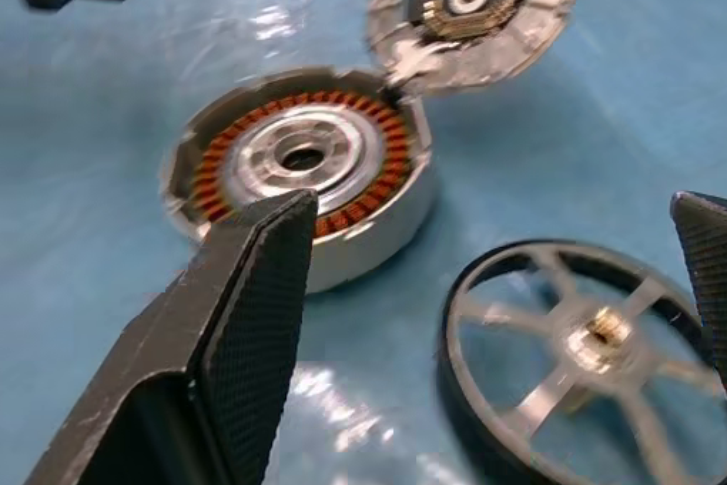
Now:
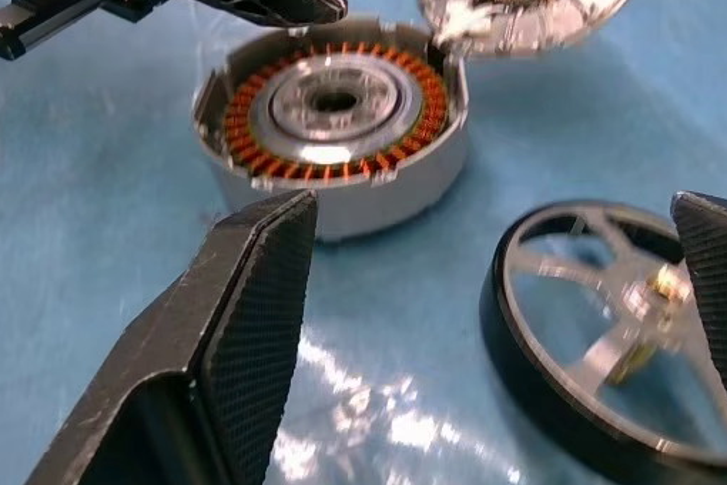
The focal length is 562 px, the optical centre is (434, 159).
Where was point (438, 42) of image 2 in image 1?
[391, 83]
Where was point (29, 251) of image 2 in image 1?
[18, 309]
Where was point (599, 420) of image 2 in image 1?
[531, 470]
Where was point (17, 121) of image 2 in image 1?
[5, 178]
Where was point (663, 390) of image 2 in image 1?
[615, 418]
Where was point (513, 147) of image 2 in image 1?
[477, 179]
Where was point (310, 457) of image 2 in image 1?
out of view
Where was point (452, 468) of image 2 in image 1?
out of view
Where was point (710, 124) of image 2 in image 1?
[669, 144]
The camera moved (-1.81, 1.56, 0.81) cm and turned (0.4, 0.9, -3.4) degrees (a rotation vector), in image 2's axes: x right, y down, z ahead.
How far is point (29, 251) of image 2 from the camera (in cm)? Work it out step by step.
In image 1: (18, 309)
Lens distortion: too large to triangulate
Depth by eye ≈ 19.7 cm
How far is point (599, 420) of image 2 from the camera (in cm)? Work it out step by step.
In image 1: (531, 470)
Lens distortion: small
With the camera's turn undone = (531, 470) rotated by (-0.4, -0.9, 3.4) degrees = (504, 479)
Shift in x = 504 − 599 = -95 px
Pixels from centre = 504 − 434 = 70 px
Depth = (focal length × move right − pixels from centre × move ahead) ÷ shift = (562 × (-1.81) − 70 × 0.81) ÷ (-95) = (-1017.22 − 56.7) ÷ (-95) = -1073.92 ÷ (-95) = 11.3 cm
